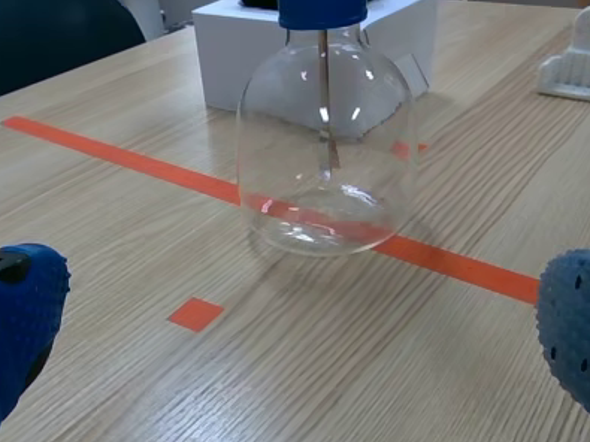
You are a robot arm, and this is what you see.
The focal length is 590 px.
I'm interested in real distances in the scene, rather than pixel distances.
Q1. distance between the spot at pixel [182, 394] and the spot at pixel [580, 276]?
A1. about 6.8 in

Q2. Is it the case that the spot at pixel [528, 99] is closer to the camera than the spot at pixel [115, 256]?
A2. no

Q3. Which is further off, the spot at pixel [217, 99] or the spot at pixel [182, 394]?
A3. the spot at pixel [217, 99]

